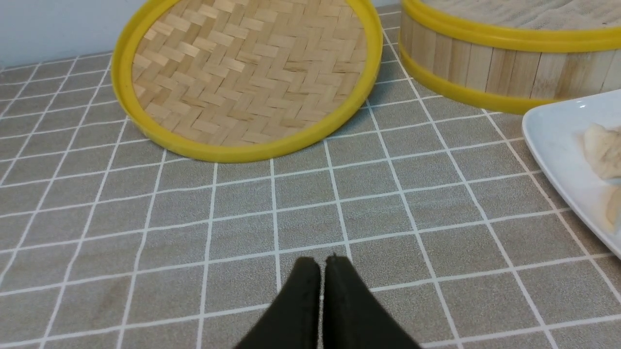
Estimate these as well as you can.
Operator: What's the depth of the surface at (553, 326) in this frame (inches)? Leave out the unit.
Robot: 9.5
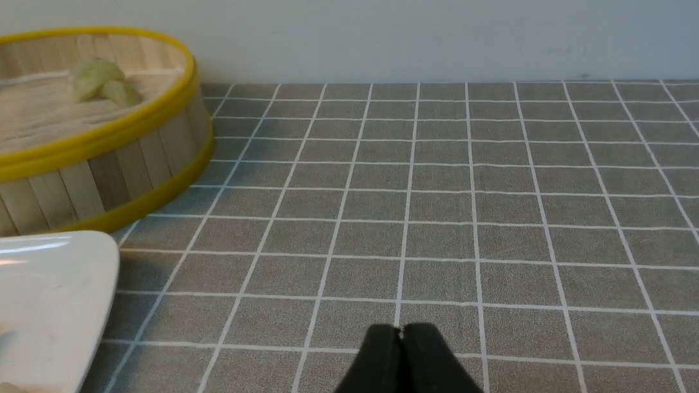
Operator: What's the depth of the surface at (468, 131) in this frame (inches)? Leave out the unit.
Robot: 20.5
